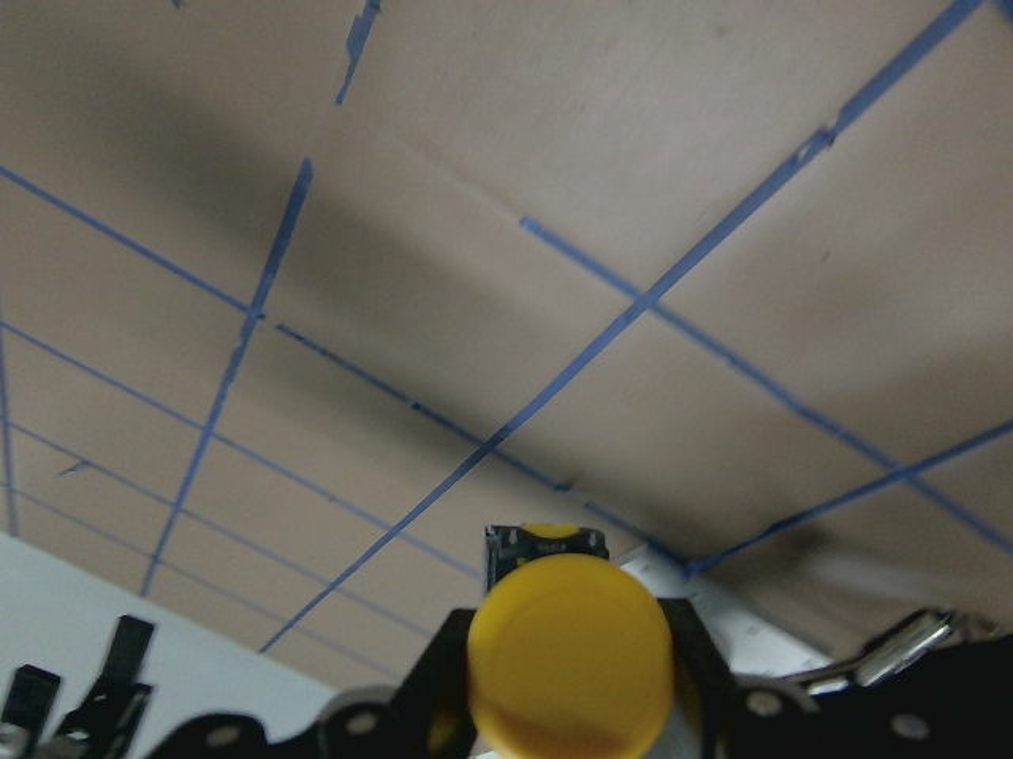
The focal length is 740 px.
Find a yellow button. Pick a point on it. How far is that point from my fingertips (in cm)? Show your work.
Where the fingertips would meet: at (563, 644), depth ≈ 16.0 cm
Yellow button: at (572, 672), depth ≈ 13.5 cm
Forward = object depth - fingertip depth = 13.5 - 16.0 = -2.5 cm
Right of the fingertips ≈ 0.0 cm
Down from the fingertips ≈ -0.4 cm
Total distance = √(forward² + right² + down²) = √((-2.5)² + 0.0² + (-0.4)²) = 2.5 cm
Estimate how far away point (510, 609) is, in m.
0.140
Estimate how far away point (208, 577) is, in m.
1.169
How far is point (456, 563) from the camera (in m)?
0.888
